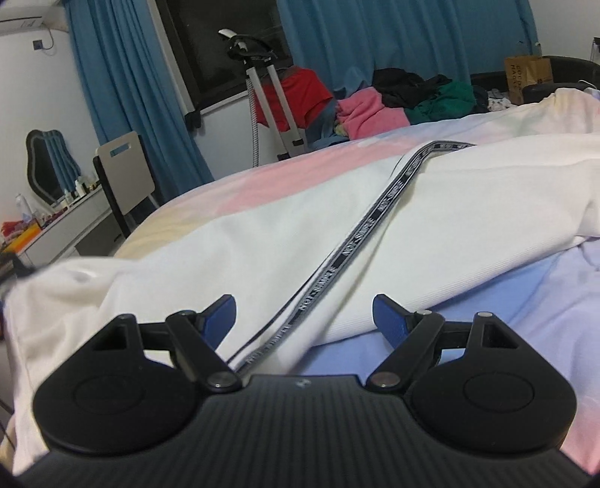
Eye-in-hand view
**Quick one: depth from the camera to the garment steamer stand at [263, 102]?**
The depth is 99.6 cm.

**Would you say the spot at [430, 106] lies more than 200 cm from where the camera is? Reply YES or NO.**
NO

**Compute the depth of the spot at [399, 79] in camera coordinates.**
112.1 cm.

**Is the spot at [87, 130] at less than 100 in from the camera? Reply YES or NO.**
YES

